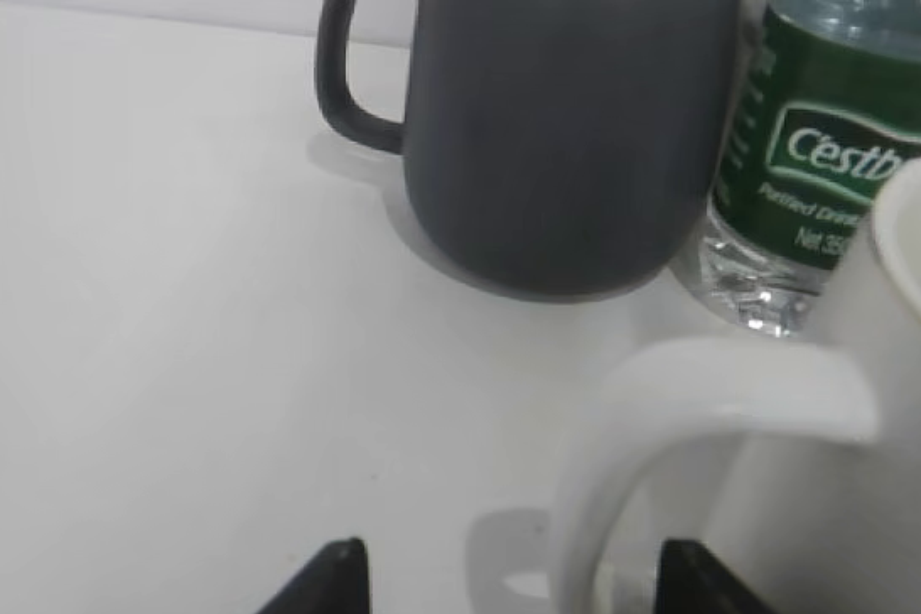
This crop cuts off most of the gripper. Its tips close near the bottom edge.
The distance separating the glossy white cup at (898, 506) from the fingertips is 5 cm.
